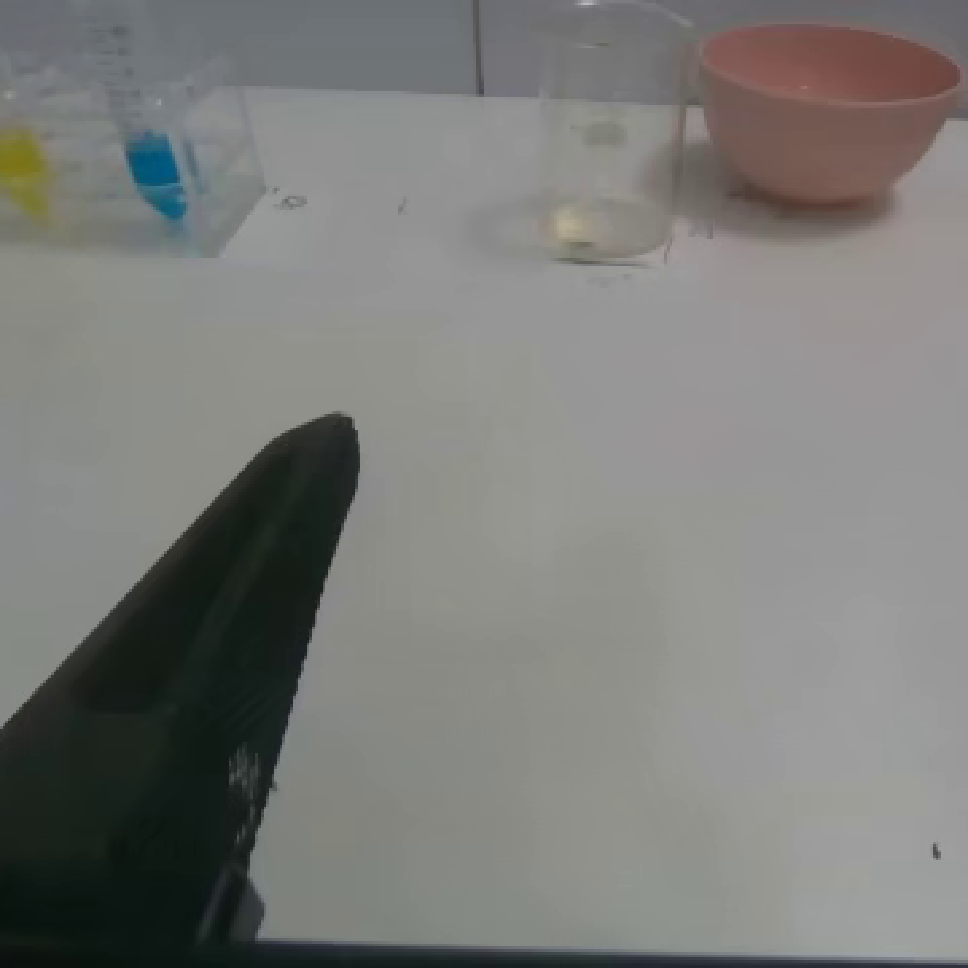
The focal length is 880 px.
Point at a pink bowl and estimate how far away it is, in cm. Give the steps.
Pixel: (832, 122)
Opposite edges: (708, 114), (947, 114)
Size in pixels = 947 - 708 = 239 px
True size ≈ 12.5 cm
Distance from the camera = focal length · true size / size in pixels = 880 · 12.5 / 239 = 46.0 cm
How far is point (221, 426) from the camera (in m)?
0.35
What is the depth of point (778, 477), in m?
0.34
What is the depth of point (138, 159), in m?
0.43
